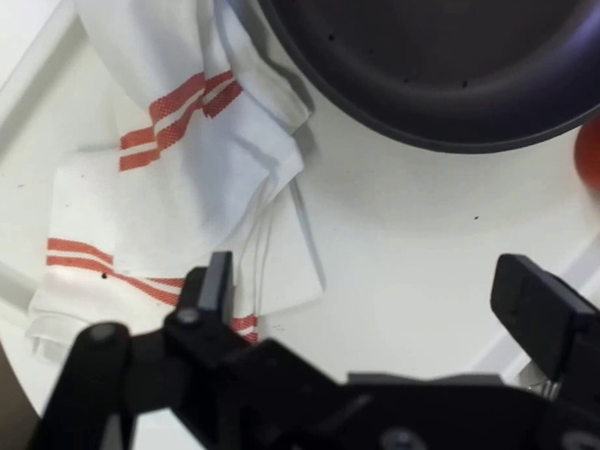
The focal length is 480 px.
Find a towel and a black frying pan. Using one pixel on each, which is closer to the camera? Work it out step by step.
Towel: at (168, 198), depth ≈ 28.1 cm
Black frying pan: at (471, 67), depth ≈ 35.5 cm
Depths: 28.1 < 35.5
Answer: towel
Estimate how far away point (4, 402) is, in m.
1.21
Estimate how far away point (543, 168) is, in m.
0.39
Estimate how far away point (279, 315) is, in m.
0.40
